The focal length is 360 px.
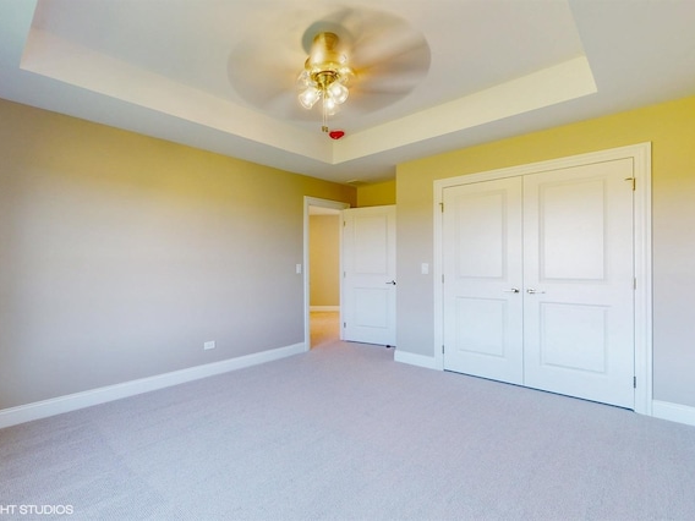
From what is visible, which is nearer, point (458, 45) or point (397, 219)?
point (458, 45)

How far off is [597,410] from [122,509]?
3215mm

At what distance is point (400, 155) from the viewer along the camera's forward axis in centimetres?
393

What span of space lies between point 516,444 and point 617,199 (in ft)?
6.70

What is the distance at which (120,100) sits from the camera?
106 inches

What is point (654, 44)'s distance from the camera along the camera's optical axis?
188cm

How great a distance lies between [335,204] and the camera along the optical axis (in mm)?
5326

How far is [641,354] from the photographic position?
8.67 feet

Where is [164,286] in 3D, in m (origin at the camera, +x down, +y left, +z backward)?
(0.26, 1.78, -3.57)

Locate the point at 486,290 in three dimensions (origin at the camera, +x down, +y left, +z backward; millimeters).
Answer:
(302, -1402, -3539)

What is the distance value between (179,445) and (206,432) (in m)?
0.21

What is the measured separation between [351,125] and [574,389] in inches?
127

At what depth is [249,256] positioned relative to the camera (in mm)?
4273

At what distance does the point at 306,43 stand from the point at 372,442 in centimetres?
265

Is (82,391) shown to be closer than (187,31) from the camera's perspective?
No

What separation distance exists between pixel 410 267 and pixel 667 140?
2491 millimetres

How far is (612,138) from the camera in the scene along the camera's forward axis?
9.13ft

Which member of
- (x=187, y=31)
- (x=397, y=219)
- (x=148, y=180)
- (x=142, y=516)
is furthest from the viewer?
(x=397, y=219)

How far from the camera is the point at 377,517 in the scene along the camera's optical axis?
1.66 metres

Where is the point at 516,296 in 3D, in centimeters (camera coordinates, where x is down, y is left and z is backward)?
(34, -162, -333)

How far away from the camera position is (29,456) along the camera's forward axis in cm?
229

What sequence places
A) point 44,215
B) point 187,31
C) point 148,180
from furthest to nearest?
point 148,180 → point 44,215 → point 187,31

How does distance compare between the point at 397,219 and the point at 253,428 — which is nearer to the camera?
the point at 253,428
